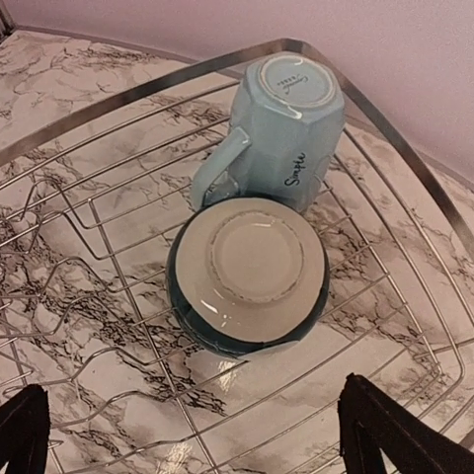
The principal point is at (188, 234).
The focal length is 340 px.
Operator: Output the position of the mug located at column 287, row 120 relative to the camera: x, y, z in metres, axes x right, y up, z forward.
Robot: (0.056, 0.064, 0.178)
